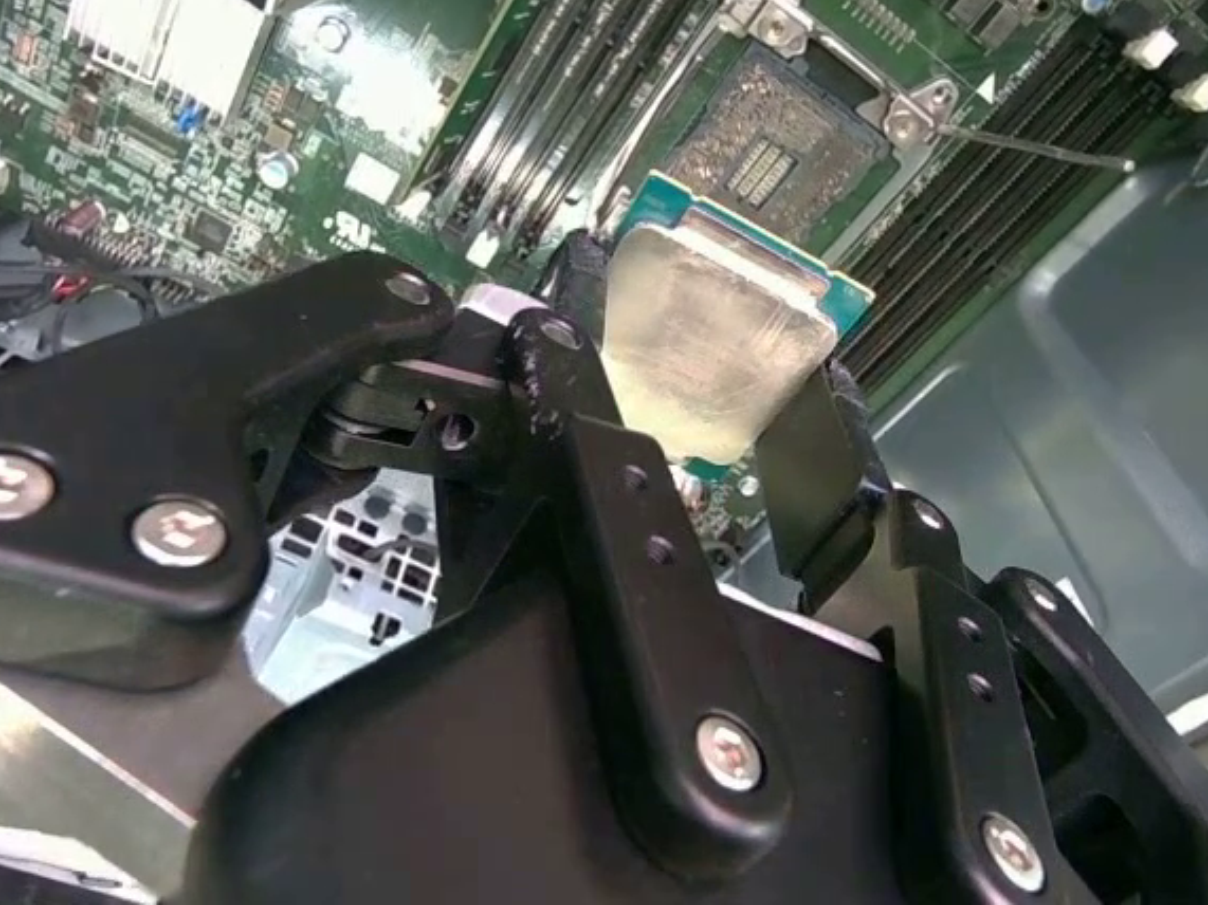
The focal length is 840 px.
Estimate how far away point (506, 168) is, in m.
0.247
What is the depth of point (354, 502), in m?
0.341
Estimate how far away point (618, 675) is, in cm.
6.6
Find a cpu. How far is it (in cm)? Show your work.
Pixel: (711, 343)
Endpoints: (606, 276), (797, 390)
Size in pixels = √((797 − 606)² + (390 − 276)²) = 222 px
Actual size ≈ 4.1 cm
Depth = focal length × actual size / size in pixels = 840 × 4.1 / 222 = 15.5 cm
